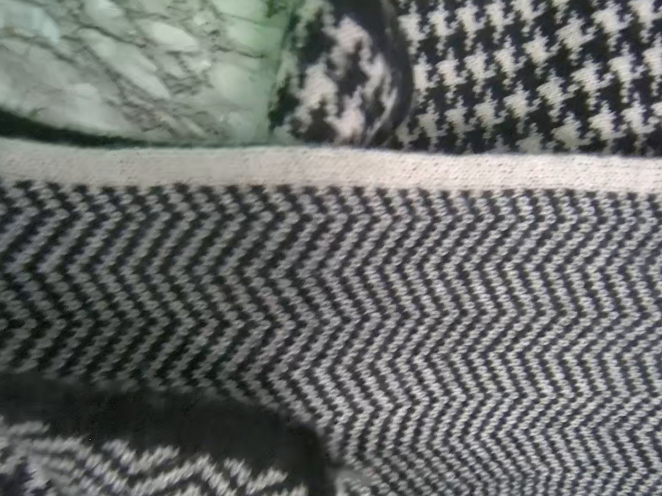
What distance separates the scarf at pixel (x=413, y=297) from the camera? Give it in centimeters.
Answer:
Approx. 17.5 cm
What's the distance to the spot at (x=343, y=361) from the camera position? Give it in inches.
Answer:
Approx. 6.8 in
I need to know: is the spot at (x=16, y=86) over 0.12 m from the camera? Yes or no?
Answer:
Yes
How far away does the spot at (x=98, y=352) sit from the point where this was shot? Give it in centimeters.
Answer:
Approx. 15.3 cm
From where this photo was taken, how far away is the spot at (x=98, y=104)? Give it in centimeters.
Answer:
Approx. 17.4 cm
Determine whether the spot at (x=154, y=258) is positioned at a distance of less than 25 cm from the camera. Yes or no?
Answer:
Yes
